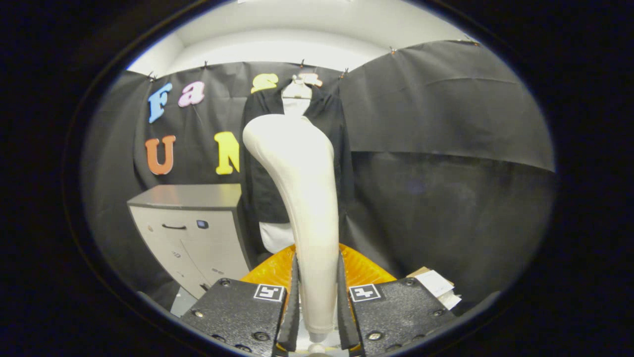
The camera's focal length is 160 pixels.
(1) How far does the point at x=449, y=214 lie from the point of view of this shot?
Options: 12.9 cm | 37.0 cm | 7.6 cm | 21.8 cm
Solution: 37.0 cm
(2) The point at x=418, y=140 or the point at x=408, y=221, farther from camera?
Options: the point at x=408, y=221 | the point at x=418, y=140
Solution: the point at x=408, y=221
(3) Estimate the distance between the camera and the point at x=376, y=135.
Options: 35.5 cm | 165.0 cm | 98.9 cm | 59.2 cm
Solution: 59.2 cm
